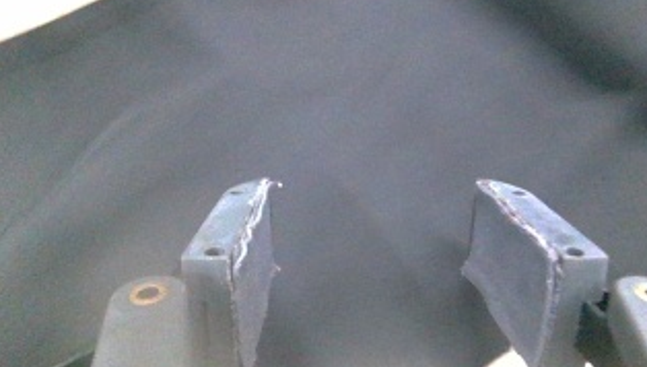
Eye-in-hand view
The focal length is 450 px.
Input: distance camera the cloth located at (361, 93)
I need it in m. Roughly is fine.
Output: It's 0.17 m away.
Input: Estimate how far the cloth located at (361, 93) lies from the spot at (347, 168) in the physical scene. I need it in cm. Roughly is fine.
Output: Straight line: 3 cm.
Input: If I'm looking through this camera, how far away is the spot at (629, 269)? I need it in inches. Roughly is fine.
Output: Estimated at 4 in.
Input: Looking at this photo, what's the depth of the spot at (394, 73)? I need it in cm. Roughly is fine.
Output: Around 17 cm.
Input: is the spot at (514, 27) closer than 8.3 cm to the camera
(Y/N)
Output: N.
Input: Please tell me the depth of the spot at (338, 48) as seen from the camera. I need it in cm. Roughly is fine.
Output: Maybe 18 cm.
